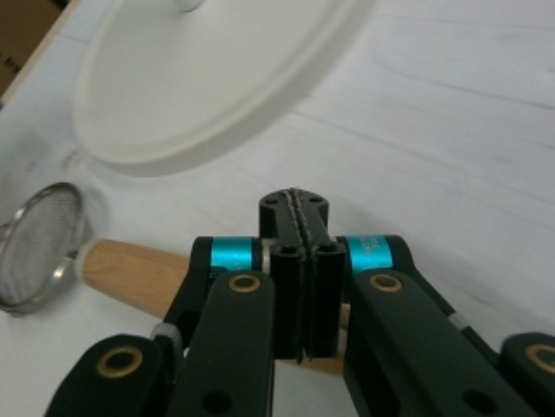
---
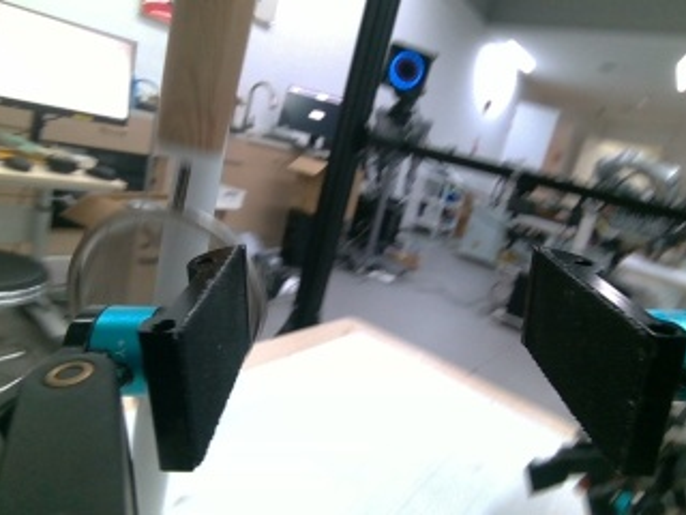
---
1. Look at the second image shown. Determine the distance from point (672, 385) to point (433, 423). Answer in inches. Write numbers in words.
Twenty-three inches.
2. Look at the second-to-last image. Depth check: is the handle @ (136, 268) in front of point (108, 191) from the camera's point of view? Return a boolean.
True
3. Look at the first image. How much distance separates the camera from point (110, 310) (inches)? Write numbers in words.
Six inches.
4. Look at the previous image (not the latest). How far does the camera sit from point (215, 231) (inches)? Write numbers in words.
Six inches.
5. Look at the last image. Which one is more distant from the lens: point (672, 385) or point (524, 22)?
Point (524, 22).
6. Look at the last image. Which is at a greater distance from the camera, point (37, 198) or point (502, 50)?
Point (502, 50).
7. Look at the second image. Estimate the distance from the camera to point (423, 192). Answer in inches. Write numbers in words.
Two hundred sixteen inches.
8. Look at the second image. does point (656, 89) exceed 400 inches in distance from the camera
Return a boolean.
False
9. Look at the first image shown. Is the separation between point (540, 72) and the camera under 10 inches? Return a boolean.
True
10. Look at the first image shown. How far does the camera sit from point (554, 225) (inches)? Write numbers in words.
Four inches.
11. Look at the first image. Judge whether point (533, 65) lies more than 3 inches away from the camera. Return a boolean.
True
